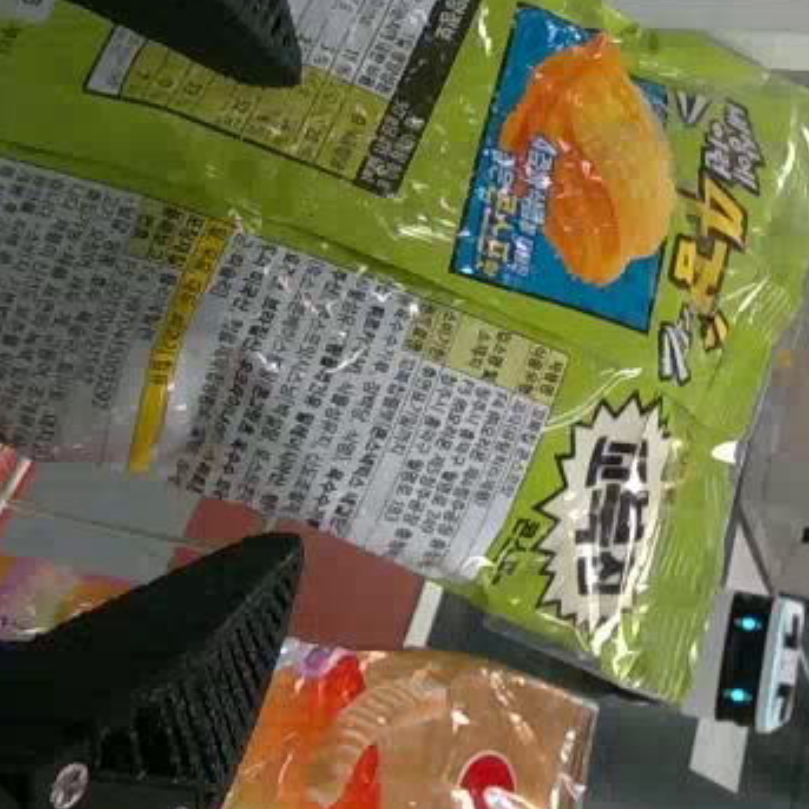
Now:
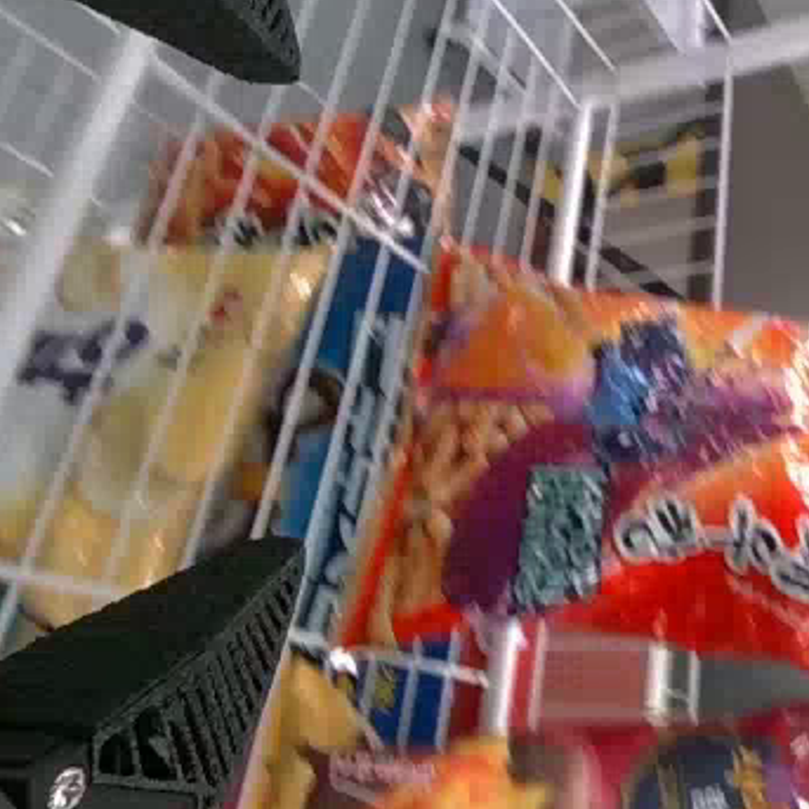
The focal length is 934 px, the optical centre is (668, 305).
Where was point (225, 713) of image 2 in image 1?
on the gripper
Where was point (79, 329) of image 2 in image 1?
out of view
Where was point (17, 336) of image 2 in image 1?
out of view
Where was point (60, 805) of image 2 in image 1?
on the gripper
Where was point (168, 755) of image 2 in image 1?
on the gripper
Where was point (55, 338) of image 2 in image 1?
out of view
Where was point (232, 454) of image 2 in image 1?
out of view
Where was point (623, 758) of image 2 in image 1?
out of view
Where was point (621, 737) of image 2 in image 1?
out of view
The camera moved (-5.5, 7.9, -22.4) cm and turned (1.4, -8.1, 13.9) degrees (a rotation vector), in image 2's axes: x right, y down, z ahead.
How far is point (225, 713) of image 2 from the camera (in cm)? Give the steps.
Match in image 1: it moves with the camera, so can't triangulate
Depth by eye ≈ 14.1 cm
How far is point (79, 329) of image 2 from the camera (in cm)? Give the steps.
Match in image 1: out of view, so can't triangulate
Depth by eye ≈ 39.5 cm
